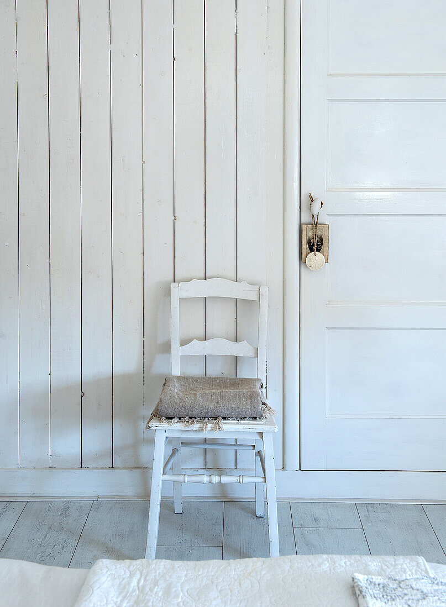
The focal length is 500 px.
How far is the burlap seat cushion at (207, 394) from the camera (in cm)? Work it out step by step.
Endpoints: (159, 397), (261, 397)
Physical span ≈ 32.6 cm
Span in pixels = 261 − 159 = 102 px
Depth = focal length × physical span ÷ span in pixels = 500 × 32.6 ÷ 102 = 159.8 cm
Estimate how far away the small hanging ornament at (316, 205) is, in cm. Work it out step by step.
Endpoints: (315, 198), (315, 270)
Physical span ≈ 28.1 cm
Span in pixels = 270 − 198 = 72 px
Depth = focal length × physical span ÷ span in pixels = 500 × 28.1 ÷ 72 = 195.1 cm
